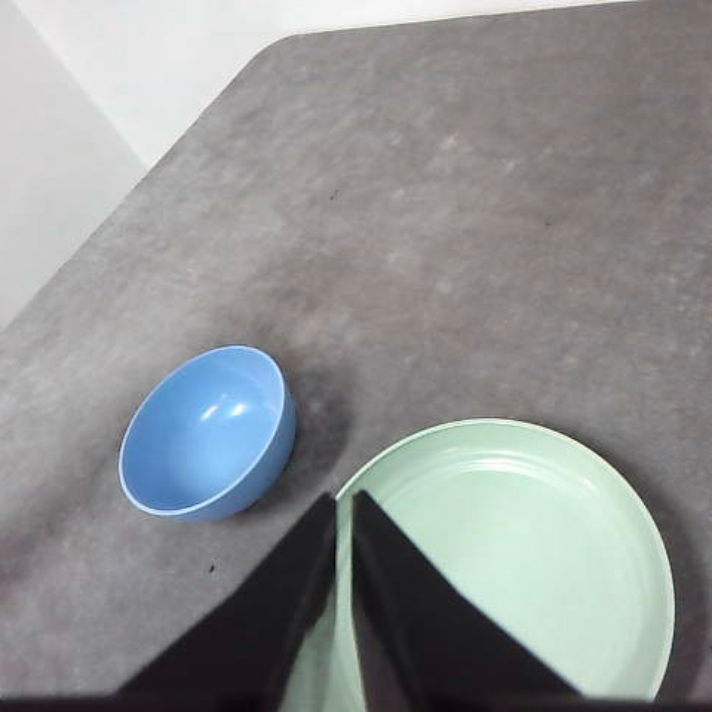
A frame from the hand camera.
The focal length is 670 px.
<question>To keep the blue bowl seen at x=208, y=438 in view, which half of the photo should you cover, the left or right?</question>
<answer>Right.</answer>
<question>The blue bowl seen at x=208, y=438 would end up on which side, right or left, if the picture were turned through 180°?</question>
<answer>Right.</answer>
